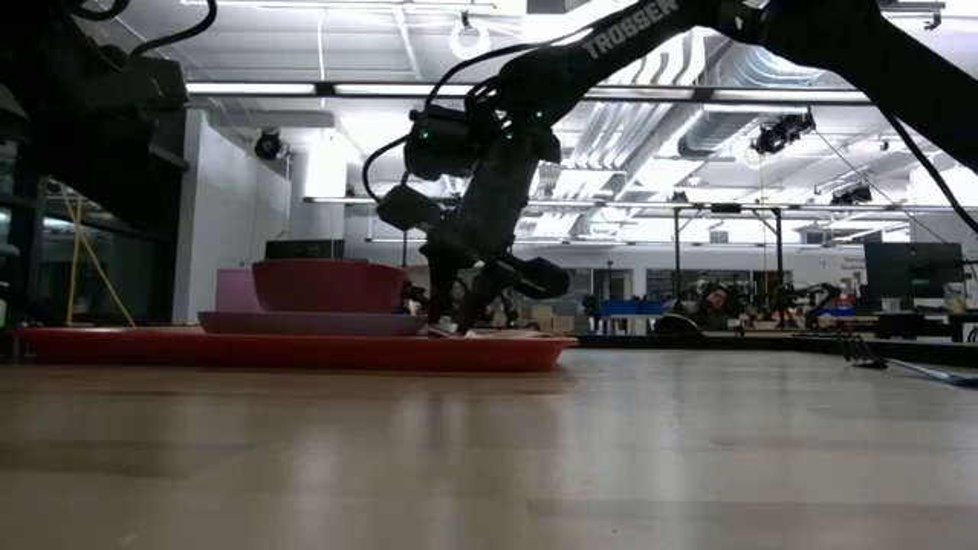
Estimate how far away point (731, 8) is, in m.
0.479
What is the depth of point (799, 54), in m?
0.451
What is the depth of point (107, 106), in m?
0.320
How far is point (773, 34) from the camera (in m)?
0.453
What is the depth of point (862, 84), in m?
0.430
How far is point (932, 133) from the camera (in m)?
0.411
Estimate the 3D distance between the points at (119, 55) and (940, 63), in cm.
64.1
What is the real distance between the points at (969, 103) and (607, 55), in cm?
28.1
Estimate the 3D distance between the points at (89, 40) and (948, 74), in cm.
65.7
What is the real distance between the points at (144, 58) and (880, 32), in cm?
59.3
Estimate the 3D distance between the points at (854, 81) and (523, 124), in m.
0.294
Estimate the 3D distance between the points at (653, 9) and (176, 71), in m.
0.418
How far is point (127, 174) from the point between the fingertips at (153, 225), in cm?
5.3
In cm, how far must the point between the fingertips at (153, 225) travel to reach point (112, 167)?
6.2
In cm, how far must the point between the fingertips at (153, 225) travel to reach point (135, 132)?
8.0
